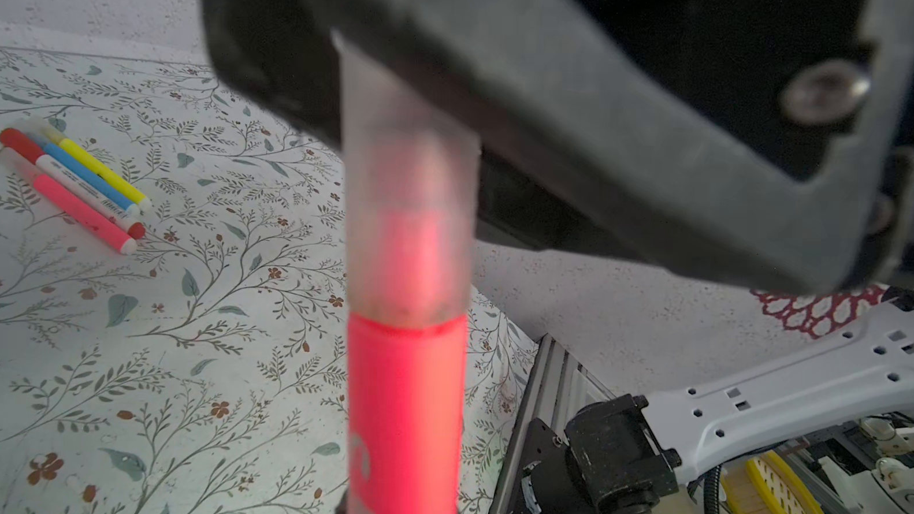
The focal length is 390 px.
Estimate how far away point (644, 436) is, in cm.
33.3
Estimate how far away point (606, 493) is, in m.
0.331
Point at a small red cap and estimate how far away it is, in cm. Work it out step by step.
Position in the image: (14, 138)
Opposite edges: (1, 131), (39, 156)
Span in pixels = √((39 − 1)² + (156 − 131)²) = 45 px
True span ≈ 4.1 cm
Distance = focal length × true span ÷ span in pixels = 390 × 4.1 ÷ 45 = 35.5 cm
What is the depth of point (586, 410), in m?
0.372
